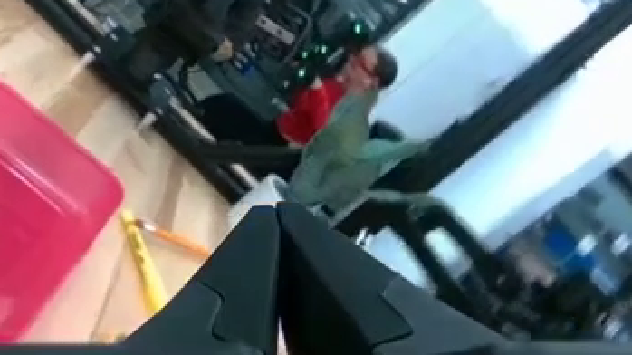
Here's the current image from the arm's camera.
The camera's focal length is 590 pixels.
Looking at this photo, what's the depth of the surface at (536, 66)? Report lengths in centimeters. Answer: Approx. 79.5cm.
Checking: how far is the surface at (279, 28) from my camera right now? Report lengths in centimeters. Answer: Approx. 57.9cm.
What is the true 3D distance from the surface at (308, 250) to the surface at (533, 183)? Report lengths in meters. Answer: Approx. 4.411m.
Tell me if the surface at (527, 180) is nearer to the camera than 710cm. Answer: Yep.
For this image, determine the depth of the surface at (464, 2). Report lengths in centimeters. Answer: Approx. 432.4cm.
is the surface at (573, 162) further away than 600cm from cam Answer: Nope.
